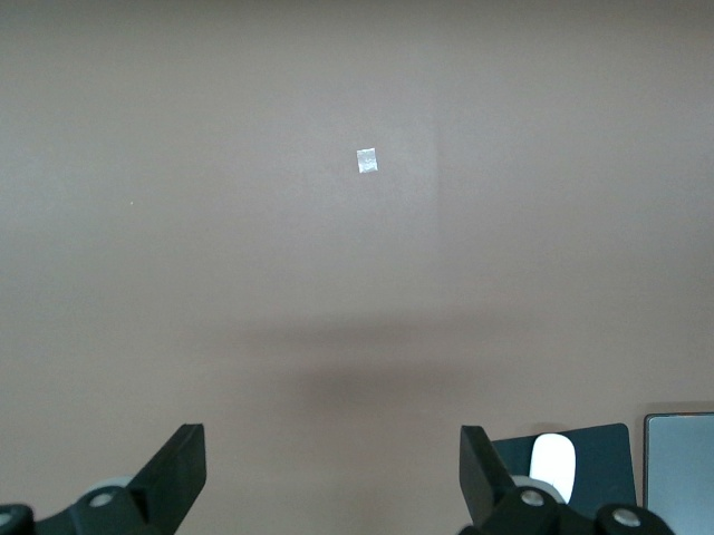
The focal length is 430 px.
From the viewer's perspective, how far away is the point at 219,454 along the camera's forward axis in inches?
24.62

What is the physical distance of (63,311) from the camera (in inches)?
24.03

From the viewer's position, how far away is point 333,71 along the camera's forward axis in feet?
1.822

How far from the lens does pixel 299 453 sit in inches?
24.47

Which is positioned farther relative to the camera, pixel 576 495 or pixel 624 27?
pixel 576 495

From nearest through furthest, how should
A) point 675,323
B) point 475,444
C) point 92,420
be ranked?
1. point 475,444
2. point 675,323
3. point 92,420

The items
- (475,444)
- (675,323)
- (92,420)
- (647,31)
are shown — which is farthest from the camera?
(92,420)

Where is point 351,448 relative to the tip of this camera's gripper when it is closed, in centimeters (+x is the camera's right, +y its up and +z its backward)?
(-0.2, -19.0, -45.3)

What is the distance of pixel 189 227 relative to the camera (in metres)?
0.588

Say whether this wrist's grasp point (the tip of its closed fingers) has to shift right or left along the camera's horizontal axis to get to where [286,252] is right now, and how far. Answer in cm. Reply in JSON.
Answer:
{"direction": "left", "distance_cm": 9.0}

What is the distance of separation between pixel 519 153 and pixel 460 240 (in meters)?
0.135

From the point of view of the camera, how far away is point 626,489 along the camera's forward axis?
60.2 cm

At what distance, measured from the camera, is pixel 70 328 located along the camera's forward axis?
613 mm

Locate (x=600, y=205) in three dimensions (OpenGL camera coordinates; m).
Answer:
(0.315, 0.088, -0.563)

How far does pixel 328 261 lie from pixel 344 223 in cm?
5.5

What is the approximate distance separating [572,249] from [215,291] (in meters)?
0.486

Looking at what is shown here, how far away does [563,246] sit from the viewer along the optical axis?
22.51 inches

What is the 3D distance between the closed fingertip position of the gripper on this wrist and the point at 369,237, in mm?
430

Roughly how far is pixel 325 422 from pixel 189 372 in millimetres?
207

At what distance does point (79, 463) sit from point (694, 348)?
891 mm

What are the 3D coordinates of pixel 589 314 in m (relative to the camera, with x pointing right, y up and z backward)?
(0.310, -0.058, -0.582)

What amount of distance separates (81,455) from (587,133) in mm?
841

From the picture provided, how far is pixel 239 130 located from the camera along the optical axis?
570mm

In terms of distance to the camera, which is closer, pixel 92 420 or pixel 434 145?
pixel 434 145

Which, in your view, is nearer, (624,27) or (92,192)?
(624,27)

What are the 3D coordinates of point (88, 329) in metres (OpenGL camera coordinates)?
(-0.388, -0.081, -0.612)

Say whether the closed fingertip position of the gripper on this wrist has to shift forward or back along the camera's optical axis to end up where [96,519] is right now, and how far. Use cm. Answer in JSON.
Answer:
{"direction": "back", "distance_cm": 6.7}
